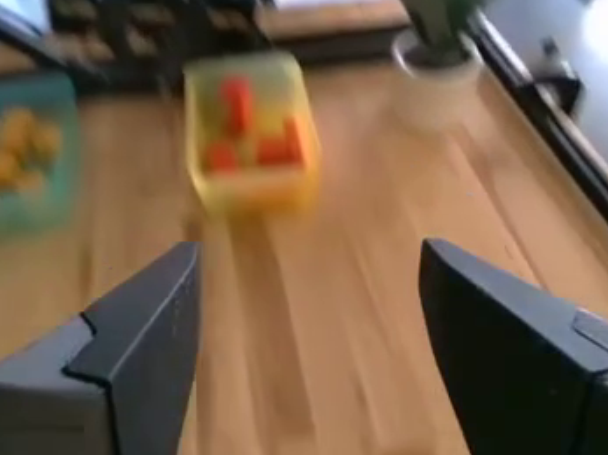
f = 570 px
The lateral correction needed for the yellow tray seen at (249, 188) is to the left.
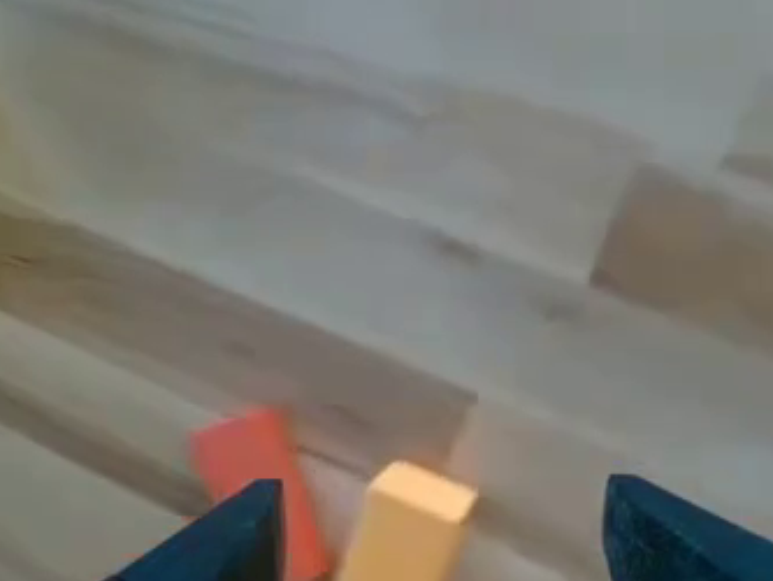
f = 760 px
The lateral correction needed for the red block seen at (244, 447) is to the left.
